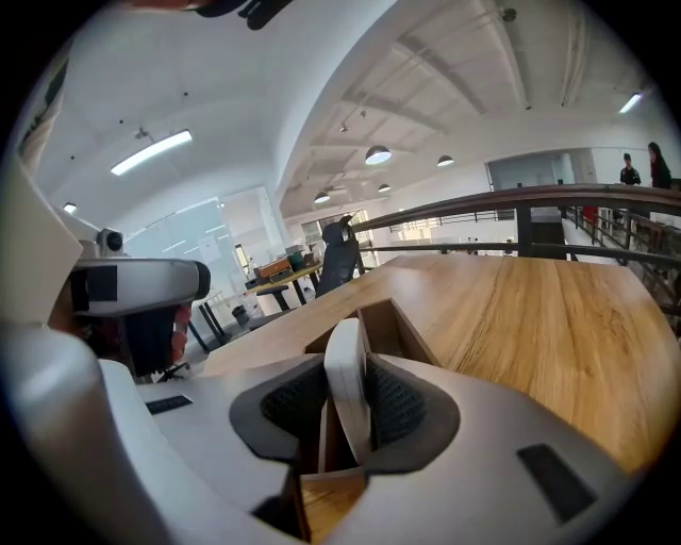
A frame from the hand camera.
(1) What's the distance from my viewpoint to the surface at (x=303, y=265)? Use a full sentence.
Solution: In camera coordinates, the surface at (x=303, y=265) has a depth of 1.55 m.
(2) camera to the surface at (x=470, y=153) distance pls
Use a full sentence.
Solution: The estimated depth of the surface at (x=470, y=153) from the camera is 3.65 m.
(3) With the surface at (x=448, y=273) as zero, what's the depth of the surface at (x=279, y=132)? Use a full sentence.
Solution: Subtracting the depth of the surface at (x=448, y=273) from that of the surface at (x=279, y=132) gives 1.53 m.
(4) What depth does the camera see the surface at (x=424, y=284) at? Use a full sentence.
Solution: The estimated depth of the surface at (x=424, y=284) from the camera is 0.51 m.
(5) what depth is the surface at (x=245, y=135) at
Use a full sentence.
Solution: The surface at (x=245, y=135) has a depth from the camera of 2.53 m.
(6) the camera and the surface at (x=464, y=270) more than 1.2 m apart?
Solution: no
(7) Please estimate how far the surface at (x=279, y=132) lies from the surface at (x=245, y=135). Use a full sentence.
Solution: In the real scene, the surface at (x=279, y=132) and the surface at (x=245, y=135) are separated by 1.31 m, point to point.
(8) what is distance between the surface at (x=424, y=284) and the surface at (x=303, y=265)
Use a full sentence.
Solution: In the real scene, the surface at (x=424, y=284) and the surface at (x=303, y=265) are separated by 1.24 m, point to point.
